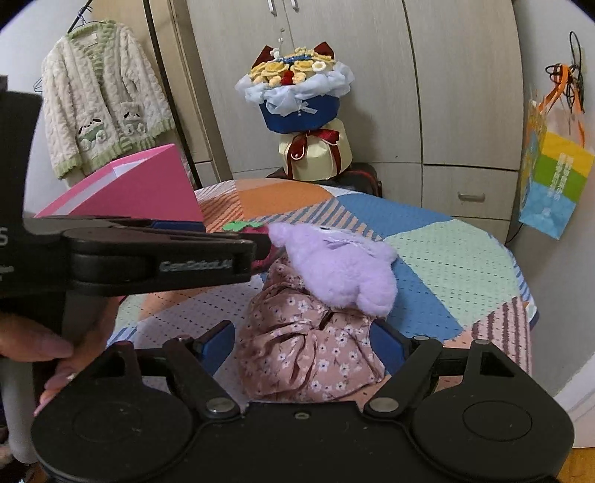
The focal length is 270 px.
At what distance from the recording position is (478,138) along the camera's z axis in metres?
0.65

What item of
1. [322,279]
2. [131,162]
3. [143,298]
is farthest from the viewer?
[131,162]

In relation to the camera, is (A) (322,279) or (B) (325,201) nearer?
(A) (322,279)

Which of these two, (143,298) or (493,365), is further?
(143,298)

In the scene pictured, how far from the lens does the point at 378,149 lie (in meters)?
0.79

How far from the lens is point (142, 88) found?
0.82 meters

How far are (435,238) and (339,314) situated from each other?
0.15m

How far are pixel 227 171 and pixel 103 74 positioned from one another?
0.75 metres

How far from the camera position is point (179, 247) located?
0.302ft

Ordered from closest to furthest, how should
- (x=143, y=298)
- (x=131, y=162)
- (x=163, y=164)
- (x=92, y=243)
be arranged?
(x=92, y=243) → (x=143, y=298) → (x=163, y=164) → (x=131, y=162)

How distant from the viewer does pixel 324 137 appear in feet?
2.06

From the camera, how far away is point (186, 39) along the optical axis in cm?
80.5

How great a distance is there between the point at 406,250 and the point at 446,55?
70.2cm

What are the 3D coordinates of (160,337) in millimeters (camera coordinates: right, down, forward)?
(-112, 60, 195)

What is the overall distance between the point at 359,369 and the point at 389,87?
0.79 m

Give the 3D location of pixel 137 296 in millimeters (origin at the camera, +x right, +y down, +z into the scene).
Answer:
(-169, 35, 249)

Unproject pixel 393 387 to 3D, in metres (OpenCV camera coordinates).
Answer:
(0.024, 0.032, 0.064)

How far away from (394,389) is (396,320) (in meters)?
0.12

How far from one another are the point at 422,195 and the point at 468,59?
480mm

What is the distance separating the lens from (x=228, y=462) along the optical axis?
1.55 inches

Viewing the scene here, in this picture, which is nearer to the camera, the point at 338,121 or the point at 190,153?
the point at 338,121

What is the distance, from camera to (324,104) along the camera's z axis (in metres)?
0.56

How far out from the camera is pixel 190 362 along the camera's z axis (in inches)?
2.94
